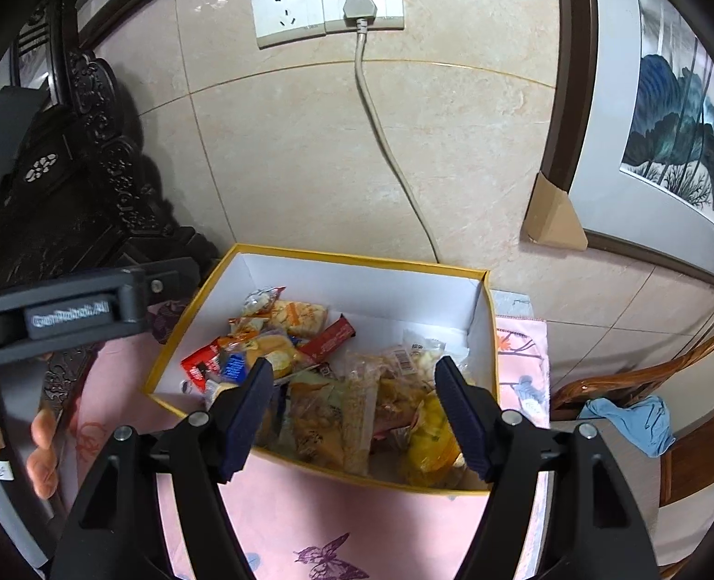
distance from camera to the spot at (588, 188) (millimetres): 241
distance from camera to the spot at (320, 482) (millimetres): 259
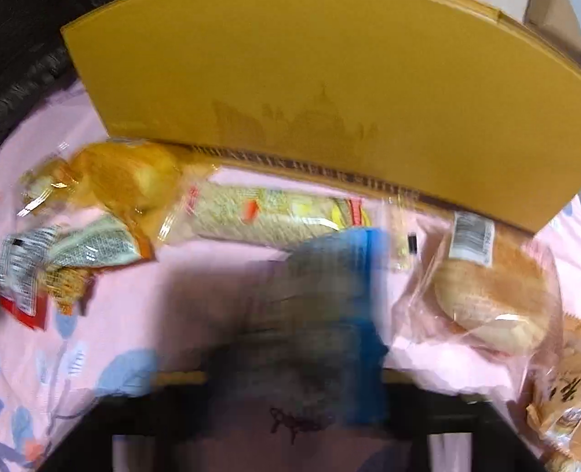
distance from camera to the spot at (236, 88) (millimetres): 122
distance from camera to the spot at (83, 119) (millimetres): 236
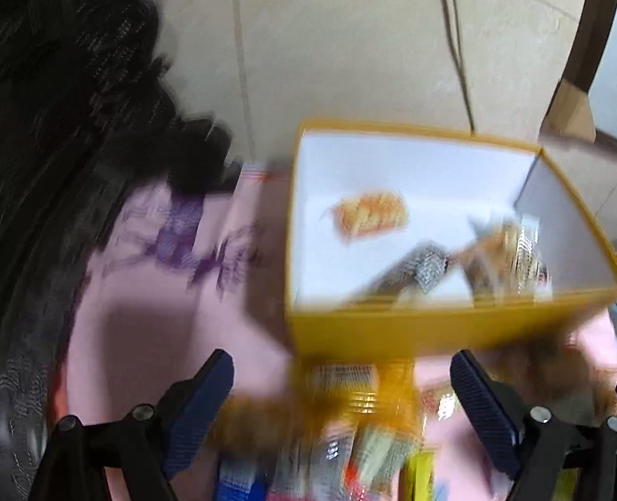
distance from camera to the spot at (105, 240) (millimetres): 378
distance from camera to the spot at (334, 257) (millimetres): 339
